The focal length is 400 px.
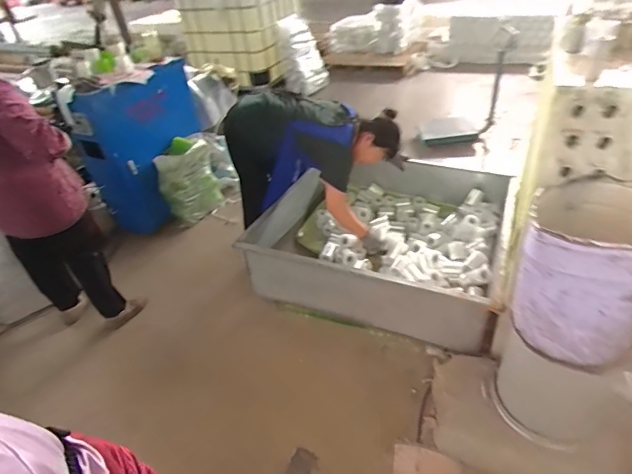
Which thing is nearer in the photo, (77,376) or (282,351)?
(282,351)

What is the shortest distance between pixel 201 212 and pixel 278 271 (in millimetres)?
861

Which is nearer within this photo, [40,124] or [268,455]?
[40,124]

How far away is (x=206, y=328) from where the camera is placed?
5.553 feet

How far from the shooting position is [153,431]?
1319mm

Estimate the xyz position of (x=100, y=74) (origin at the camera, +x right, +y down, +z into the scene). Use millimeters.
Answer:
(-830, -623, 1552)

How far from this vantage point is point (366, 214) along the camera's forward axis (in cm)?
201.8

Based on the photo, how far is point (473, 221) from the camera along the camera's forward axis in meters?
1.835

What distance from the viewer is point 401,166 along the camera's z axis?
214.8 centimetres

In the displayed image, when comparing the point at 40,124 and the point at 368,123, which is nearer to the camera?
the point at 40,124

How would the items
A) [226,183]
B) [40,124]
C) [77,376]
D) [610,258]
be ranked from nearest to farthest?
[610,258] < [40,124] < [77,376] < [226,183]

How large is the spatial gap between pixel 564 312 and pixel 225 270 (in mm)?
1273

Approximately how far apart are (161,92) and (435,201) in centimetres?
143.8

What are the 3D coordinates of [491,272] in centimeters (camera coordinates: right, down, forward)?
(70.9, 14.3, 162.7)

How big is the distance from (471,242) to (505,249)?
0.997 ft

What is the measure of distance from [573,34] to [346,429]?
1.429 meters

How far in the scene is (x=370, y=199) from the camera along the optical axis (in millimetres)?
2241

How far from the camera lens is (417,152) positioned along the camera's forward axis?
2666mm

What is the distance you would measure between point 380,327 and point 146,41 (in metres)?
1.740

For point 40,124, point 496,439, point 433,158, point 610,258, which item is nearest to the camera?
point 610,258

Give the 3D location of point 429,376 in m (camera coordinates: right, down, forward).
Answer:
(0.410, 0.503, 1.456)

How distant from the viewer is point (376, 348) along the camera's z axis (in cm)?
156.5

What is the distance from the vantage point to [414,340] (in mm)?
1577
